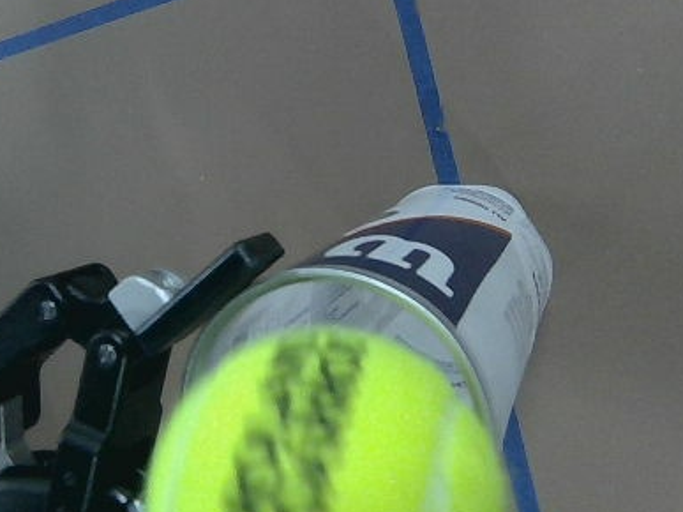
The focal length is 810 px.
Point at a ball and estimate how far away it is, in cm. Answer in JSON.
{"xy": [323, 449], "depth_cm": 11.4}
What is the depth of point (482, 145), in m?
0.370
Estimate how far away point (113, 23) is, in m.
0.438
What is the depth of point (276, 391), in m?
0.124
